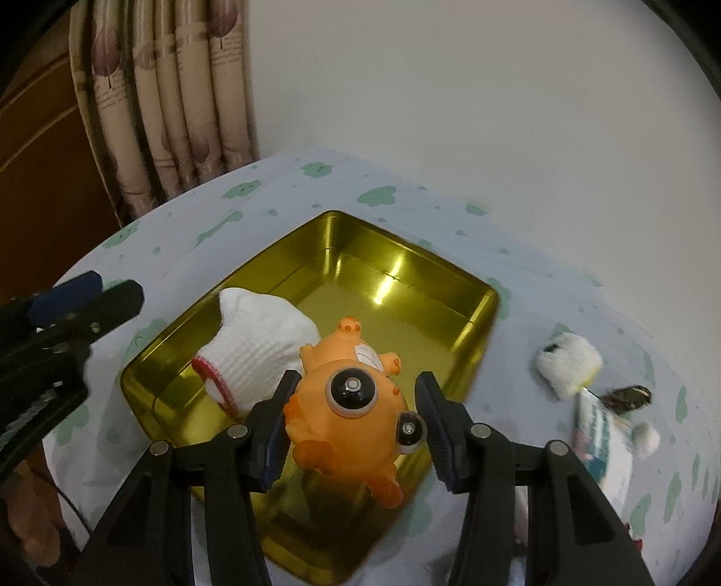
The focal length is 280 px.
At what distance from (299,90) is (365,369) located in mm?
594

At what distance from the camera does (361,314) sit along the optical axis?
0.24 m

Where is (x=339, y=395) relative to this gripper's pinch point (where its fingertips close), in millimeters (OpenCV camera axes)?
(-7, -8, -45)

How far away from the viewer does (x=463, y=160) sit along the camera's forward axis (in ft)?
1.13

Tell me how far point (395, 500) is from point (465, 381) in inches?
3.74

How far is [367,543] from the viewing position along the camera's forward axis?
0.318 feet

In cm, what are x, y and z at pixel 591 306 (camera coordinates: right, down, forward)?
(30.4, 0.1, 27.0)

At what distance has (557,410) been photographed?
0.19 meters

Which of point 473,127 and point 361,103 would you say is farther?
point 361,103

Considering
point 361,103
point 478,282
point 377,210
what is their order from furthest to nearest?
point 361,103, point 377,210, point 478,282

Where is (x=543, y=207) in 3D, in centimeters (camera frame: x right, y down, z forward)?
(25.1, -13.4, 30.3)

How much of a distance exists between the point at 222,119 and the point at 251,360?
69.6 centimetres

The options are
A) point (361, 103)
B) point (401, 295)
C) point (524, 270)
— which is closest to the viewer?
point (401, 295)

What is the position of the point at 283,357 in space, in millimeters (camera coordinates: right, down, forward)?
(-47, 32, 165)

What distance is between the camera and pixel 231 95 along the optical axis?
48.7 centimetres

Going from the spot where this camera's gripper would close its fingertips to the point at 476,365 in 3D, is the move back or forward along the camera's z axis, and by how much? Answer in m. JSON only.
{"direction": "forward", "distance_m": 0.031}

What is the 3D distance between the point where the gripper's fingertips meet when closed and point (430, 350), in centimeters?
10.9

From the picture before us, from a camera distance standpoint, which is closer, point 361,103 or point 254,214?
point 254,214

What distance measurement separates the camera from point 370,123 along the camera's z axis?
15.79 inches

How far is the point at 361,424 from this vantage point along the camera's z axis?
0.274 ft

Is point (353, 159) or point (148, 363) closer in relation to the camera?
point (148, 363)

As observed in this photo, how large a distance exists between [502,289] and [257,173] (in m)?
0.40

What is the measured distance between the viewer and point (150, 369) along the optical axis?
144mm

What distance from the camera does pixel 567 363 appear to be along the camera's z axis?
0.601 ft

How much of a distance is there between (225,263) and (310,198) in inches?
6.08

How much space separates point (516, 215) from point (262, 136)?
640 millimetres

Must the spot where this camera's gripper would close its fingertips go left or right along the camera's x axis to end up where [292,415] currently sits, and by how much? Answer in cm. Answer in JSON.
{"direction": "left", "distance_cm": 2.4}
